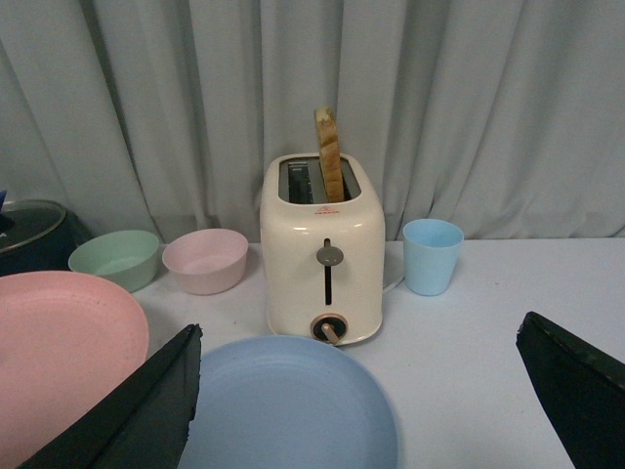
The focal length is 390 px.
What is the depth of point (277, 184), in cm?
43.7
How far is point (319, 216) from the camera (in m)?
0.371
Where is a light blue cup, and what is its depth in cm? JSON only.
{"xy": [433, 256], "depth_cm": 47.6}
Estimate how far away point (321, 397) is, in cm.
37.5
